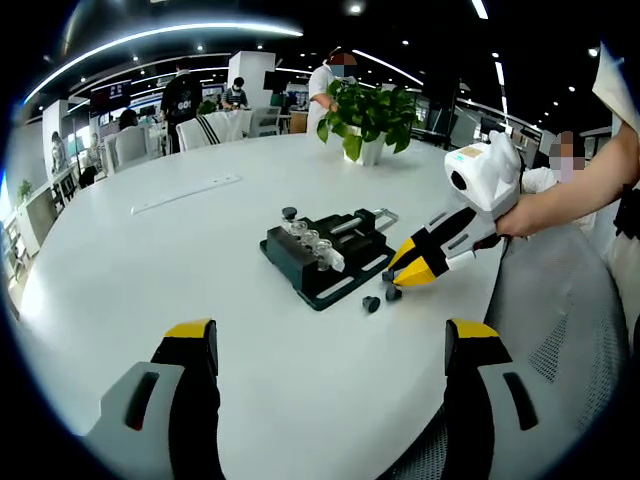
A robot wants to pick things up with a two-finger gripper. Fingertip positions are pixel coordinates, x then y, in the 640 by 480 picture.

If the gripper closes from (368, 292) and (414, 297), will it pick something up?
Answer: Yes

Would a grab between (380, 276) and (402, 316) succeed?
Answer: No

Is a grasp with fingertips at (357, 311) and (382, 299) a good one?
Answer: Yes

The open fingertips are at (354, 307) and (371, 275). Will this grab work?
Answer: No

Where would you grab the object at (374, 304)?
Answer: [[352, 298], [387, 310]]

